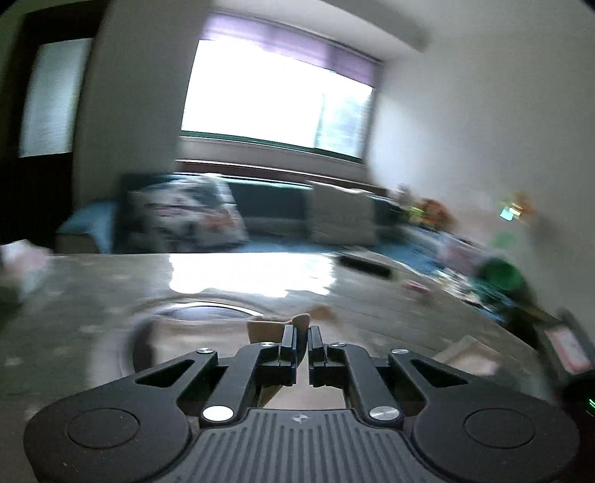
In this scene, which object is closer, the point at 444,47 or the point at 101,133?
the point at 101,133

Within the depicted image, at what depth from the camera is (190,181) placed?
1.708m

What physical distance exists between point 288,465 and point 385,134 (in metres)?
3.286

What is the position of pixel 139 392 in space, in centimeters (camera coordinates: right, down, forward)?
(-4.4, 4.1, 6.2)

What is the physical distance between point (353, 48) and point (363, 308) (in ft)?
10.723

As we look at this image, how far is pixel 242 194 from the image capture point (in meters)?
1.976

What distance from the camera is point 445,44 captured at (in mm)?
2037

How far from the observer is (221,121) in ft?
8.395

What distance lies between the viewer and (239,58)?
238.7 centimetres

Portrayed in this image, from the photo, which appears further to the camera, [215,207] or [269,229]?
[269,229]

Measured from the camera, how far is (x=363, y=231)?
7.435 ft

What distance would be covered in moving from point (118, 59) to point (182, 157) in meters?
1.131

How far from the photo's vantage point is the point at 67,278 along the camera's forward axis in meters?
0.413

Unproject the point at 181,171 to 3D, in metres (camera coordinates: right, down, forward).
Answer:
(-0.915, -0.564, 2.089)

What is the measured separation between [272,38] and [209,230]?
222.0cm

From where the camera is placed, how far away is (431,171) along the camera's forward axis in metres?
2.380

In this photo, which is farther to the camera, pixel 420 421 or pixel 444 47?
pixel 444 47

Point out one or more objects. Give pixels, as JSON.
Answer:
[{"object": "tissue box", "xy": [20, 262]}]
